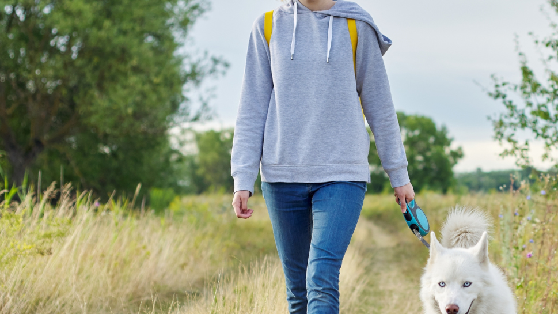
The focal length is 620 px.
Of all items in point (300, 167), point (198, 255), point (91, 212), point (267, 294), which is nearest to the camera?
point (300, 167)

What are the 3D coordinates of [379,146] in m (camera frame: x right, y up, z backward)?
(0.53, 0.06, -3.16)

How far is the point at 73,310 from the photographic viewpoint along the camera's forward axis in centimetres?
518

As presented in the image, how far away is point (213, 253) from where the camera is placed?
8821mm

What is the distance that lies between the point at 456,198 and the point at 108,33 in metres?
11.7

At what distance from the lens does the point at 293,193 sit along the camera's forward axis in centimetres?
304

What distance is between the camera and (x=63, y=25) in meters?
17.4

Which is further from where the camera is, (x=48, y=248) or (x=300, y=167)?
(x=48, y=248)

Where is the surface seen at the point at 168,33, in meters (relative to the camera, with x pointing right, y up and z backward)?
(-3.37, 3.85, -20.21)

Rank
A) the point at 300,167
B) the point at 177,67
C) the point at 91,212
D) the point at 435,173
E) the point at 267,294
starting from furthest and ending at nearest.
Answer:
the point at 435,173
the point at 177,67
the point at 91,212
the point at 267,294
the point at 300,167

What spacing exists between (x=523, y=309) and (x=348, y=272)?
3138mm

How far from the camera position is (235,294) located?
513 centimetres

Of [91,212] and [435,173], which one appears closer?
[91,212]

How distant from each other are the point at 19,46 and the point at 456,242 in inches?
676

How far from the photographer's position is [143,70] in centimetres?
1886

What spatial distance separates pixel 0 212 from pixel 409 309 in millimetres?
4018

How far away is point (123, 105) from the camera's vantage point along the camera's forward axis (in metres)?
18.0

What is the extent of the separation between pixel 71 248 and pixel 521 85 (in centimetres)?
533

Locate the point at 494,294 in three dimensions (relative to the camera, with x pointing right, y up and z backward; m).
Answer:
(1.08, -0.69, -2.96)

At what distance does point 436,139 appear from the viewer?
202 ft

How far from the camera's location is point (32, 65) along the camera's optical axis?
18.2 m

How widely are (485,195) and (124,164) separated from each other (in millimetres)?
13945
